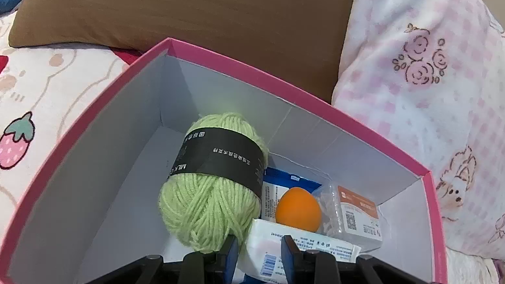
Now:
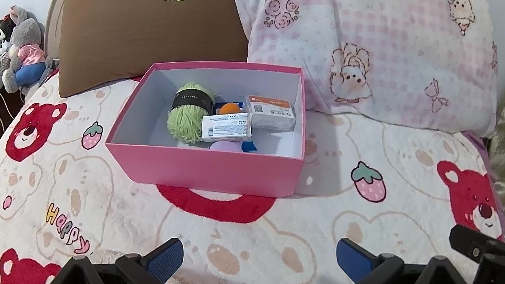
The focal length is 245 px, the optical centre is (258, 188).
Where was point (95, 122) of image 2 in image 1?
[29, 113]
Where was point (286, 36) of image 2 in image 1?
[412, 98]
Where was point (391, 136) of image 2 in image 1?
[449, 267]
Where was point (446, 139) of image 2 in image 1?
[481, 267]
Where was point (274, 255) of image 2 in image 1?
out of view
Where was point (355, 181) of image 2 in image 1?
out of view
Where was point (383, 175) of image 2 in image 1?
out of view
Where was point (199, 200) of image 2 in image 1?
out of view
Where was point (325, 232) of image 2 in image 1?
out of view
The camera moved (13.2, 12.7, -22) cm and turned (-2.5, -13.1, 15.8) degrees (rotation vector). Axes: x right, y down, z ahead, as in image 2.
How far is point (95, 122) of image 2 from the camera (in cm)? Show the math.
Match in image 1: (29, 113)
Lens distortion: too large to triangulate
Estimated depth ≈ 46.8 cm
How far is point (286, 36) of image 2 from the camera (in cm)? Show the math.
Match in image 1: (412, 98)
Lens distortion: too large to triangulate
Estimated depth ≈ 39.7 cm
